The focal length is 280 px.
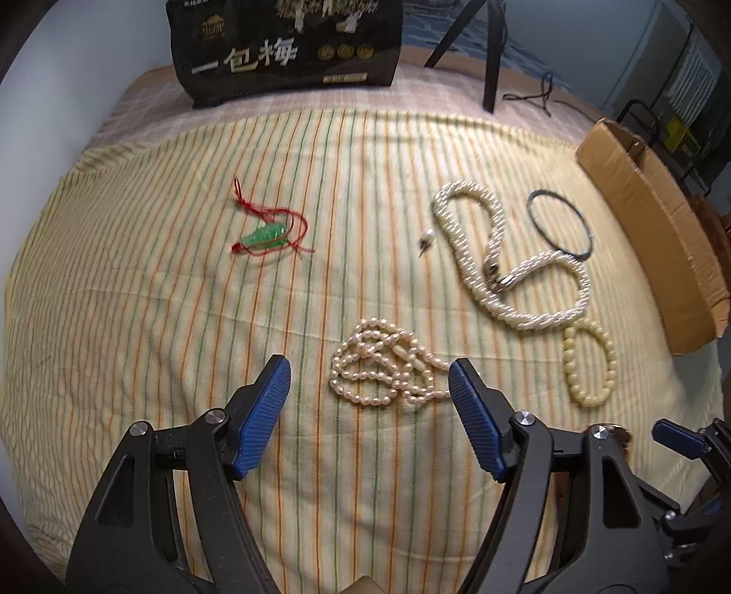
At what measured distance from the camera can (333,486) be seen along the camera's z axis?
106 millimetres

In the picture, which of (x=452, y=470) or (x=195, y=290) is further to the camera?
(x=195, y=290)

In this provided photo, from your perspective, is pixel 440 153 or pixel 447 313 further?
pixel 440 153

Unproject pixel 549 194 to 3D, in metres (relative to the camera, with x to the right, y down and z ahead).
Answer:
(0.160, -0.082, 0.198)

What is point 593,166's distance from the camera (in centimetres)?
21.0

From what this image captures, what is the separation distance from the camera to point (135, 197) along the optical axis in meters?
0.160

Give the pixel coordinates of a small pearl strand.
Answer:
(383,366)

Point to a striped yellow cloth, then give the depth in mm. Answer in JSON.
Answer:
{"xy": [137, 297], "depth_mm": 130}

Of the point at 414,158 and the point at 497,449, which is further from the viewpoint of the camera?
the point at 414,158

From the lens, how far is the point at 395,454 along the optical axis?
0.114m

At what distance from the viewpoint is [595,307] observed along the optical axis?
0.155m

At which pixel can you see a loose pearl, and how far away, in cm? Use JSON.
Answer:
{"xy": [426, 238], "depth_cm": 16.2}

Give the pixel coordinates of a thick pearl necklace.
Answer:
[525,269]

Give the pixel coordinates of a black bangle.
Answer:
(559, 224)

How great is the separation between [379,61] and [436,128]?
0.107 meters

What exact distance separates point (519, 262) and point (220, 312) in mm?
181

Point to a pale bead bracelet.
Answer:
[589, 366]

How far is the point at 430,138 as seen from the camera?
208 mm

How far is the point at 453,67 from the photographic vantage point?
31.4 cm

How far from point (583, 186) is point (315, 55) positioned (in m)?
0.304

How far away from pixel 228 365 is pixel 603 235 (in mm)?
305

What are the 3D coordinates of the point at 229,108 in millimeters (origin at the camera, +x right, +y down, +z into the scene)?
(-140, -184, 220)

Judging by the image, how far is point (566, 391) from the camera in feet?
0.425
